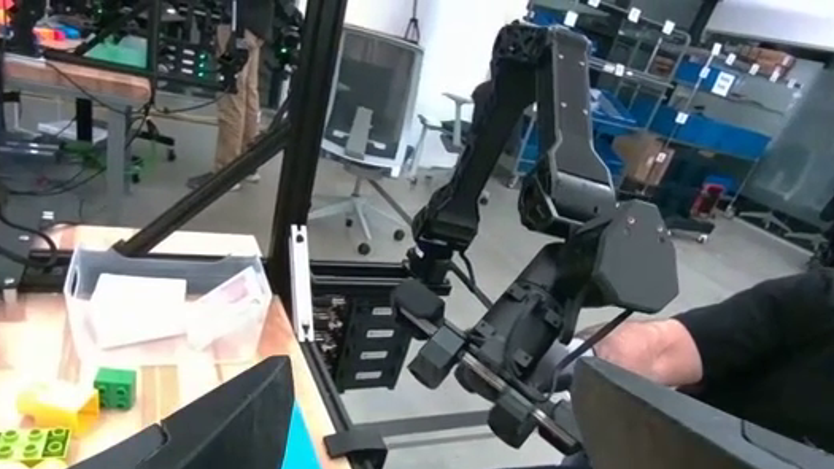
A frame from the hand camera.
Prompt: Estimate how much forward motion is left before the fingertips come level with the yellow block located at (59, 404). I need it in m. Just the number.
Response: 0.272

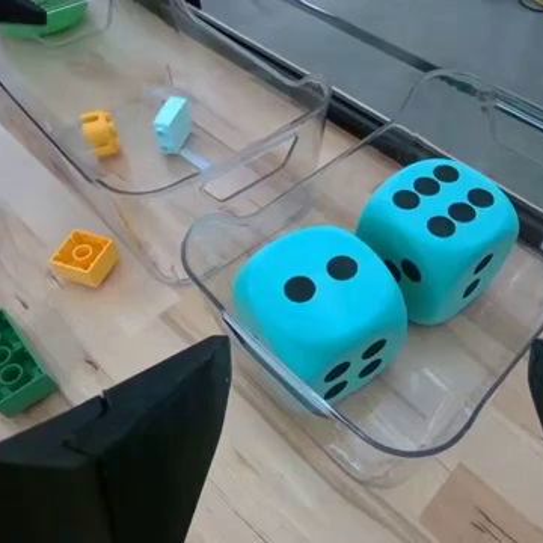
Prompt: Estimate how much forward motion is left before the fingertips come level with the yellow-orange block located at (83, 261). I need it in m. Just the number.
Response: 0.233

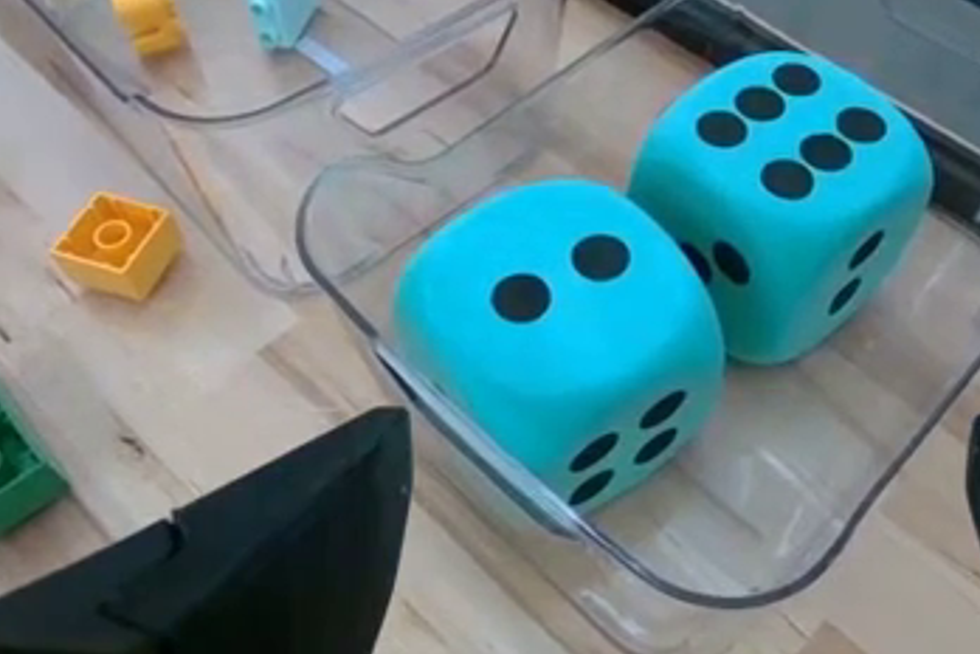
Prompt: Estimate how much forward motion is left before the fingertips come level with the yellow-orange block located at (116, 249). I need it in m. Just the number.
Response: 0.234

